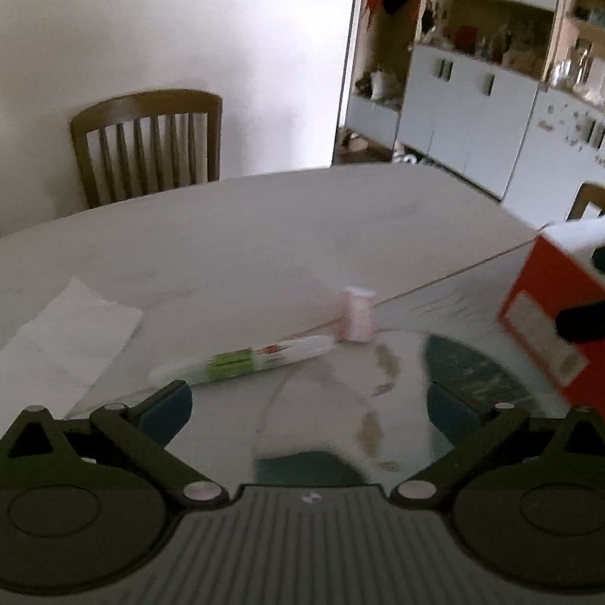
Q1. Estimate the offset from the camera to the small pink bottle in cm, expressed along x right, y forward, z up.
A1. [3.8, 29.5, -1.5]

Q2. With the camera at the origin and axes x right, y forward, z up, what are the coordinates of the green label in cm?
A2. [-4.6, 26.0, -4.6]

